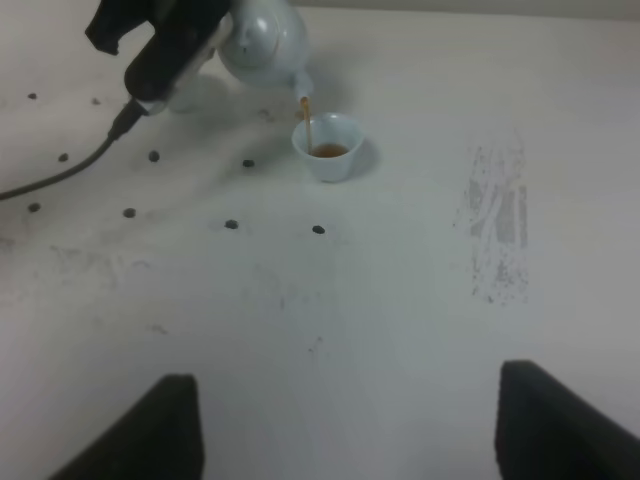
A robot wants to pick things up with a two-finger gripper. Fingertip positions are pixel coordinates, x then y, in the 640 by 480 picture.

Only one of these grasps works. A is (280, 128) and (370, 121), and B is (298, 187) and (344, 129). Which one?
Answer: B

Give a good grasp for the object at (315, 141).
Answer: [[283, 163], [377, 156]]

